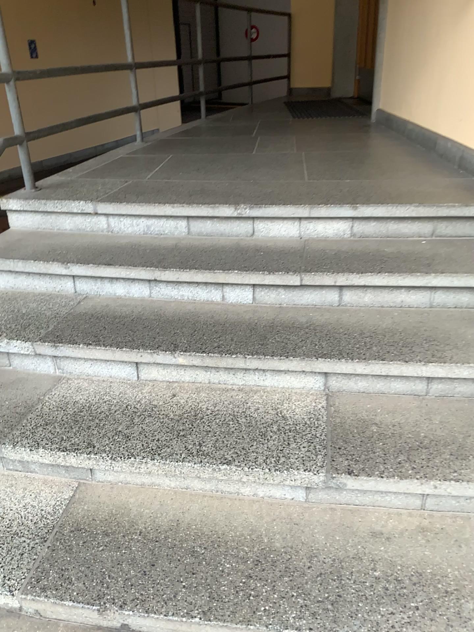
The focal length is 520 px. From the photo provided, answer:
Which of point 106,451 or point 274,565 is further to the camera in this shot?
point 106,451

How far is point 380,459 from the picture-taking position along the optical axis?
1357 millimetres

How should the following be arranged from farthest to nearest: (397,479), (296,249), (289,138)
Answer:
(289,138) > (296,249) > (397,479)

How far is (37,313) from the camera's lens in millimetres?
1888

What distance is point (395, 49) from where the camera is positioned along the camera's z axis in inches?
134

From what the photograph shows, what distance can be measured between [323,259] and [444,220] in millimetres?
549

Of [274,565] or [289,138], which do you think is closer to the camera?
[274,565]

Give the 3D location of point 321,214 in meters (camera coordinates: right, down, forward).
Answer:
(0.33, -0.36, 2.01)

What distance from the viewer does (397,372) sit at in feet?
5.12

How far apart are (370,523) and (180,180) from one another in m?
1.70

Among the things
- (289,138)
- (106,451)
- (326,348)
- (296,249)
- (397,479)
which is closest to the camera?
(397,479)

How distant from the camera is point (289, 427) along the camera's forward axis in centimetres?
150

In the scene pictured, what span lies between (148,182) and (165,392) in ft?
3.89

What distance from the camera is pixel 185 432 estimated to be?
1.50m

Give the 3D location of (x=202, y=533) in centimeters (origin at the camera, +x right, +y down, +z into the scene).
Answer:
(-9, 57, 134)

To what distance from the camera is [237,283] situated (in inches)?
73.8

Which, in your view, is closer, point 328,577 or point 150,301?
point 328,577

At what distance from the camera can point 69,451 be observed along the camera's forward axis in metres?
1.46

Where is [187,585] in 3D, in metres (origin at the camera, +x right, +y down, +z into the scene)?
(-0.11, 0.64, 1.21)

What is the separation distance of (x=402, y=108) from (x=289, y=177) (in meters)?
1.36

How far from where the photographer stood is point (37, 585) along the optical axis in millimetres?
1229

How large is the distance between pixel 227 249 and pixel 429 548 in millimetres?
1158

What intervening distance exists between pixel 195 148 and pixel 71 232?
143 cm
